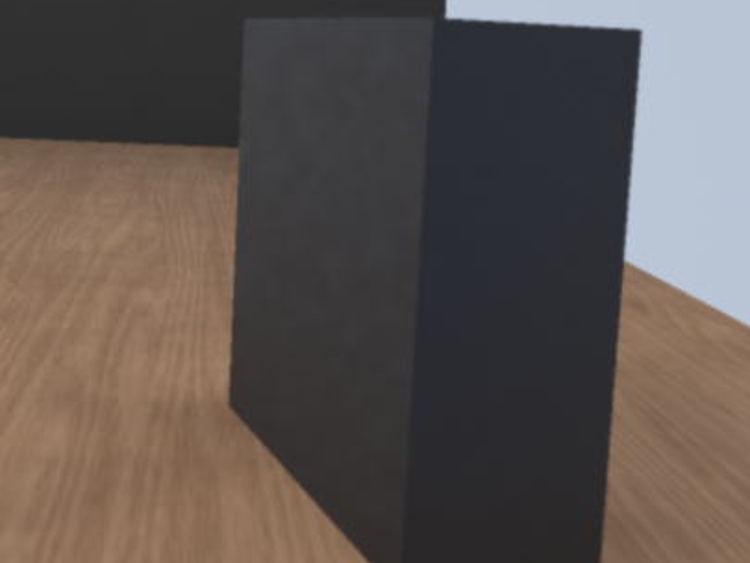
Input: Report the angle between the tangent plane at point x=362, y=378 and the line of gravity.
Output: roughly 0 degrees
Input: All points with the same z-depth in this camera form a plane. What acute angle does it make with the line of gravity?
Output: roughly 10 degrees
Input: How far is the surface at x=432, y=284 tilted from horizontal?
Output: roughly 90 degrees
